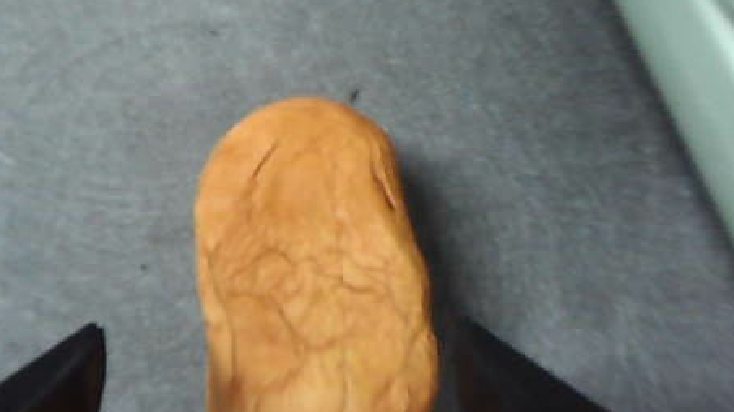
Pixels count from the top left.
* **the potato at [309, 263] lateral displacement from the jaws (mm):** right 5
* **jaw tips to the potato at [309, 263] forward along the gripper's pointing direction (mm):** 24
